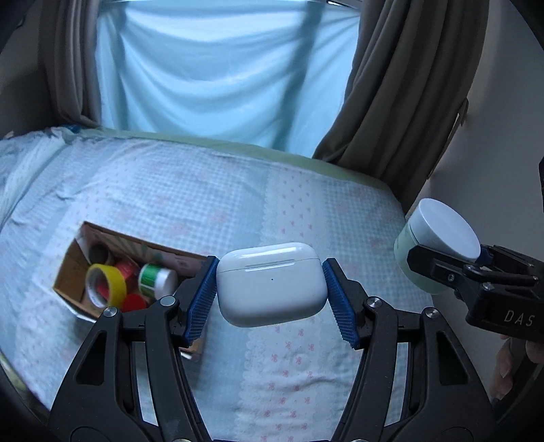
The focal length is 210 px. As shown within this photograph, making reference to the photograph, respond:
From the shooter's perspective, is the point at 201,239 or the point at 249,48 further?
the point at 249,48

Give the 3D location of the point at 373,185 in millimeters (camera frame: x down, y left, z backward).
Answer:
(-89, -391, -746)

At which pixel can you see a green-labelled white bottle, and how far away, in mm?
[158, 277], 319 mm

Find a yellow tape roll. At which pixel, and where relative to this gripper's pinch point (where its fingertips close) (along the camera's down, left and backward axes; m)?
(111, 283), offset (0.103, 0.295, -0.149)

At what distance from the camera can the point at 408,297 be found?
0.438 metres

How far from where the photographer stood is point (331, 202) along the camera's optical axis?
2.060 feet

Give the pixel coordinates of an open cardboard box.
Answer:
(68, 272)

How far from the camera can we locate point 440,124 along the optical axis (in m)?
0.562

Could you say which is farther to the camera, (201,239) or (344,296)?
(201,239)

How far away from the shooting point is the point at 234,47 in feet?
2.194

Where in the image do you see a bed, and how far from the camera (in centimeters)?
(190, 190), 56.2 centimeters

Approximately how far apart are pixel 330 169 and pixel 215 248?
50.8cm

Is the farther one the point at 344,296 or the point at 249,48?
the point at 249,48

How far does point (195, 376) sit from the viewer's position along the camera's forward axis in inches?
10.45

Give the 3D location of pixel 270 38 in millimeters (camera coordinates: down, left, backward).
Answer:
(-678, 10, -637)

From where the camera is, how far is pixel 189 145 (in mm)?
693

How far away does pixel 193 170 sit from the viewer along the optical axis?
61.5 cm

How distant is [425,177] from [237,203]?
30.18 inches

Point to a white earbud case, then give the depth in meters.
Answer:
(272, 283), 0.091 meters

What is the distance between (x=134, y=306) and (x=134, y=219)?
0.246m

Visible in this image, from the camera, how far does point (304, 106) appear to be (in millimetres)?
846

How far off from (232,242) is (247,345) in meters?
0.236
